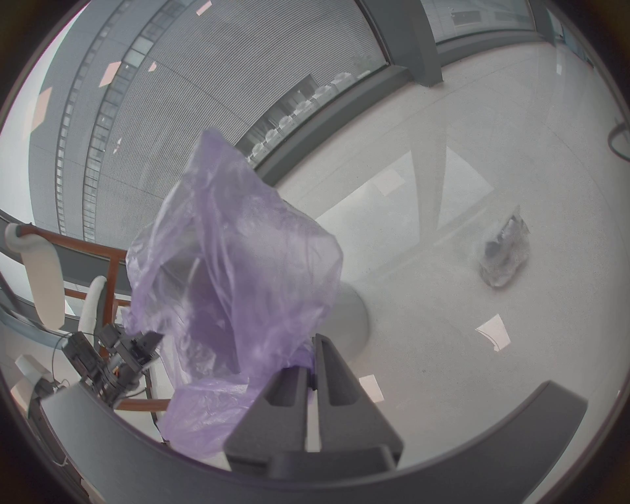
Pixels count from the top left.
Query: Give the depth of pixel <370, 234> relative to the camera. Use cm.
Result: approx. 31.6 centimeters
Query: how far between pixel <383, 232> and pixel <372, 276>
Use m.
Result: approx. 0.083 meters
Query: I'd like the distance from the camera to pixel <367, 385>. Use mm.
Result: approx. 248 millimeters
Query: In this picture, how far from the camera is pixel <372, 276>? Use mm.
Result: approx. 296 millimeters
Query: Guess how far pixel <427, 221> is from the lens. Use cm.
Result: approx. 26.0 centimeters
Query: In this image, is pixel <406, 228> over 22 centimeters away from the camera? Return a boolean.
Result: true
